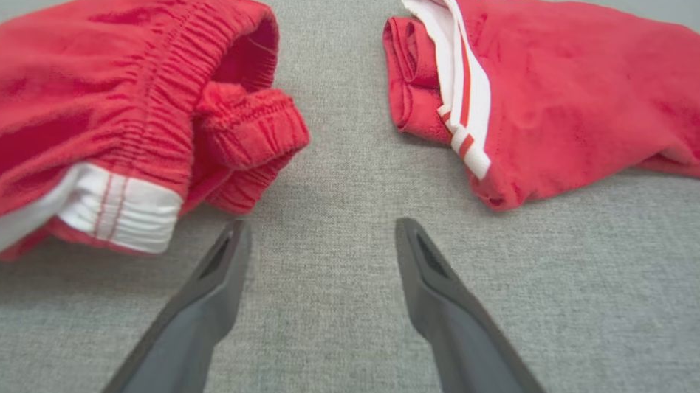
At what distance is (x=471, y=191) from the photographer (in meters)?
0.167

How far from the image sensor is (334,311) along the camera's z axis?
0.430 feet

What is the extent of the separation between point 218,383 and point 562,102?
0.177 meters

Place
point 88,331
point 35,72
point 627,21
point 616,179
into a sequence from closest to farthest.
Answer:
point 35,72 → point 88,331 → point 616,179 → point 627,21

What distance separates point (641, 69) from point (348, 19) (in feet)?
0.554

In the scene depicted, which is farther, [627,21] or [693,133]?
[627,21]

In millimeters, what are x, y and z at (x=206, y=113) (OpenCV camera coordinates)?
(-43, -25, 104)

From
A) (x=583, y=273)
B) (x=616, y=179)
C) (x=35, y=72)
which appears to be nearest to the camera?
(x=35, y=72)

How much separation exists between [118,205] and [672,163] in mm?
231

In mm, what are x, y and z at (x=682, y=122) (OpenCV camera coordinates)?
(160, -36, 187)

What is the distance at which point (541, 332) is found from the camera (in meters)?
0.135

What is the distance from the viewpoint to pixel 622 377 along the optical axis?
12.9cm

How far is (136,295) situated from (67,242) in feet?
0.135

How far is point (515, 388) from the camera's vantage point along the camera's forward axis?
63mm

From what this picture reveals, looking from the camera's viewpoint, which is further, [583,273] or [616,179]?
[616,179]

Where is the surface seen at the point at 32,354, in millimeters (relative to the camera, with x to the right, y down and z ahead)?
(-112, 56, 113)

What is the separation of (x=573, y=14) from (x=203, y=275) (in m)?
0.250

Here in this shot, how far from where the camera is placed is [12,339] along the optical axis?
0.374 feet

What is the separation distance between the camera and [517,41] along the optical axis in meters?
0.208

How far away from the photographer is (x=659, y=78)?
0.643 feet

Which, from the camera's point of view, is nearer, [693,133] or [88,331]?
[88,331]

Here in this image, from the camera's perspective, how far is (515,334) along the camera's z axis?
134 mm

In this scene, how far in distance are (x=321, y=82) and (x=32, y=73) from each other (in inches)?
5.45
